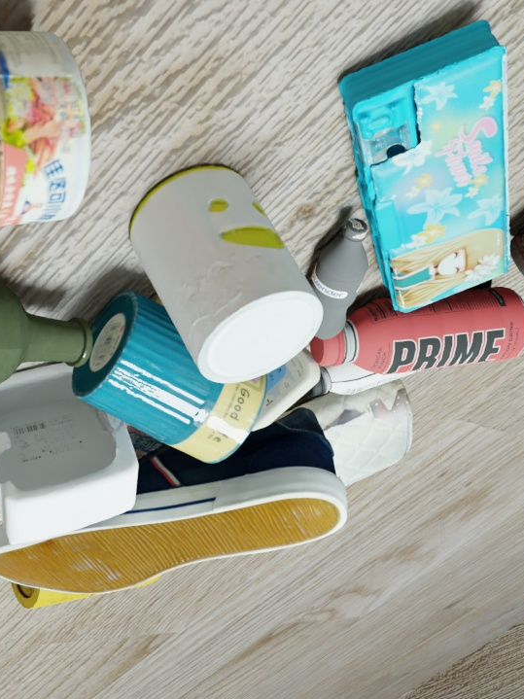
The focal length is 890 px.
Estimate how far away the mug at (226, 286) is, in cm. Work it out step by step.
Edge pixels: (168, 175), (278, 367)
True size ≈ 13.3 cm
Size in pixels = √((278 - 168)² + (367 - 175)²) = 221 px
Depth = focal length · true size / size in pixels = 890 · 13.3 / 221 = 53.6 cm
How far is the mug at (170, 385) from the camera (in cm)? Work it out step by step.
Edge pixels: (91, 327), (258, 418)
True size ≈ 12.7 cm
Size in pixels = √((258 - 91)² + (418 - 327)²) = 190 px
Depth = focal length · true size / size in pixels = 890 · 12.7 / 190 = 59.5 cm
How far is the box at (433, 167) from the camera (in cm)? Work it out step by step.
Edge pixels: (417, 45), (465, 288)
True size ≈ 16.5 cm
Size in pixels = √((465 - 417)² + (288 - 45)²) = 248 px
Depth = focal length · true size / size in pixels = 890 · 16.5 / 248 = 59.2 cm
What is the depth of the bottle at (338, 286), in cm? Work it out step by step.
Edge pixels: (364, 219), (316, 336)
True size ≈ 9.3 cm
Size in pixels = √((364 - 316)² + (336 - 219)²) = 126 px
Depth = focal length · true size / size in pixels = 890 · 9.3 / 126 = 65.7 cm
